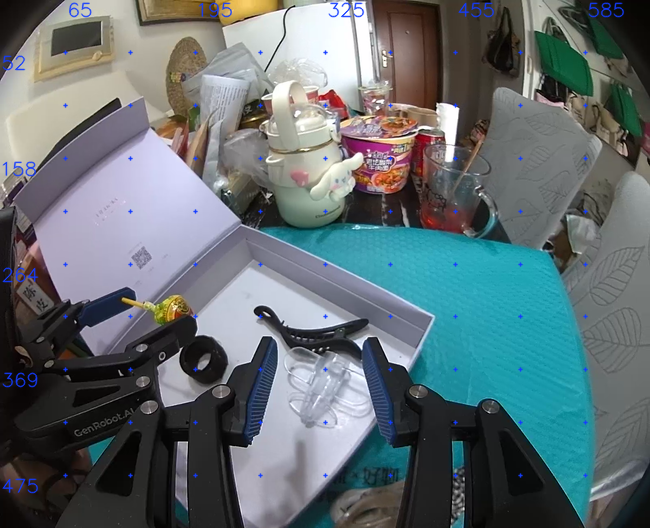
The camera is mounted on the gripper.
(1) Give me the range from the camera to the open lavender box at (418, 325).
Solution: 0.182 m
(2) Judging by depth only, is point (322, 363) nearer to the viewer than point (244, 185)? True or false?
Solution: true
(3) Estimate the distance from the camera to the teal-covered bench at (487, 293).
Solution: 0.222 m
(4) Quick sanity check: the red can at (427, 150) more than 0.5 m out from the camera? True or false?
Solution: false
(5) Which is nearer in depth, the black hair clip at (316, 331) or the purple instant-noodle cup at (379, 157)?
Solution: the black hair clip
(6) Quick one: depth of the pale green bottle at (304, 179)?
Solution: 0.269 m
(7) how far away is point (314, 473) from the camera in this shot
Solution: 0.149 m
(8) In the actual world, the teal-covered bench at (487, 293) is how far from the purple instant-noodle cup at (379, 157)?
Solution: 0.237 m
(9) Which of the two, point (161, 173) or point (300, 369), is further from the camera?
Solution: point (161, 173)
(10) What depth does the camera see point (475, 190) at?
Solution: 0.229 m
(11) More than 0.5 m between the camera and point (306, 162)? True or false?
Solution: false
